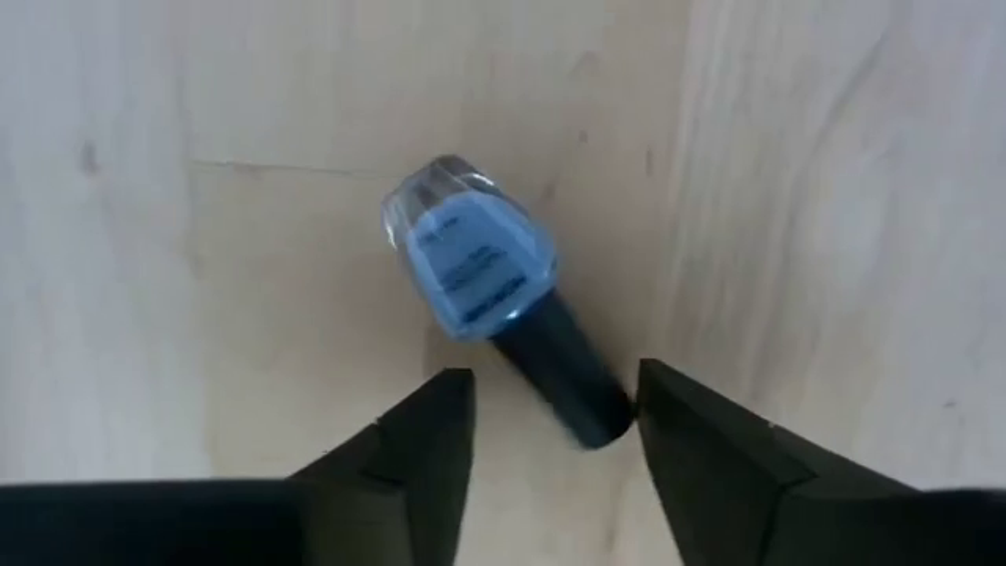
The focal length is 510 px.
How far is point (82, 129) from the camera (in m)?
0.091
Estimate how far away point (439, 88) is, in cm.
9.3
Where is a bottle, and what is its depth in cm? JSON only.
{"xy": [477, 250], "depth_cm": 8.4}
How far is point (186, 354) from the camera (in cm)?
10.3
